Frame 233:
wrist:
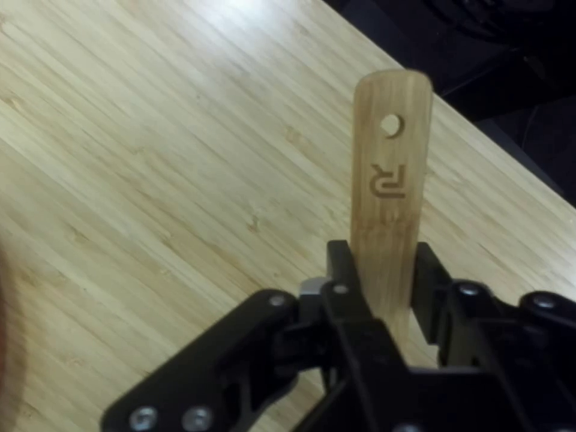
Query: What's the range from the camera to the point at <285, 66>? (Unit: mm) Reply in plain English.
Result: In camera coordinates, the point at <285, 66> has a depth of 221 mm.
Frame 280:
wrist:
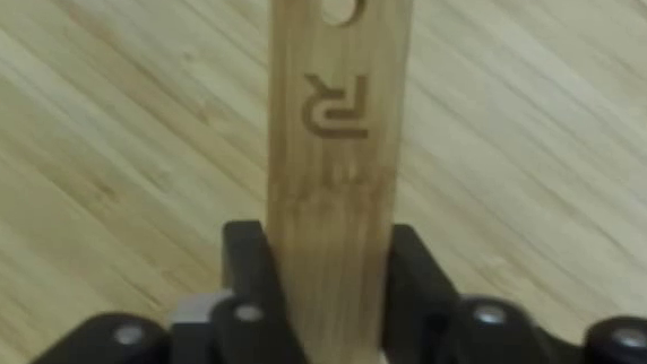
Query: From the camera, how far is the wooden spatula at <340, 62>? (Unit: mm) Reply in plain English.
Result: The camera is separated from the wooden spatula at <340, 62> by 147 mm.
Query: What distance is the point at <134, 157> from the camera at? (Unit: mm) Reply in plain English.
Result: The camera sees the point at <134, 157> at a depth of 212 mm.
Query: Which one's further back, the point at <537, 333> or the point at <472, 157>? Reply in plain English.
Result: For the point at <537, 333> versus the point at <472, 157>, the deeper object is the point at <472, 157>.
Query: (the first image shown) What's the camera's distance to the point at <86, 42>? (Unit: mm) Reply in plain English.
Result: The point at <86, 42> appears at a camera distance of 227 mm.
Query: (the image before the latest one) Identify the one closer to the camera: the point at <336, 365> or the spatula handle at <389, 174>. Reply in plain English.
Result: In the depth comparison of the point at <336, 365> and the spatula handle at <389, 174>, the closer one is the point at <336, 365>.
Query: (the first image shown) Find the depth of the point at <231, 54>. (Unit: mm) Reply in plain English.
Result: The depth of the point at <231, 54> is 223 mm.
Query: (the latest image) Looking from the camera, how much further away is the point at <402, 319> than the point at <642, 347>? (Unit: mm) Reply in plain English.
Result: The depth gap between the point at <642, 347> and the farther point at <402, 319> is 28 mm.
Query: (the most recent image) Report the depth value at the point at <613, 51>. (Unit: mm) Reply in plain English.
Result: Seen from the camera, the point at <613, 51> lies at a depth of 222 mm.
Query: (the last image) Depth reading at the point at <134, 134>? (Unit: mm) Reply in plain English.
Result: The range from the camera to the point at <134, 134> is 212 mm.
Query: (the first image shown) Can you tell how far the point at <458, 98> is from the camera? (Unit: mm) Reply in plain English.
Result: The point at <458, 98> is at a depth of 876 mm.
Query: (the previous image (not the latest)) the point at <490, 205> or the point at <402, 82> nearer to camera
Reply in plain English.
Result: Weighing the point at <490, 205> against the point at <402, 82> for camera distance, the nearer is the point at <402, 82>.
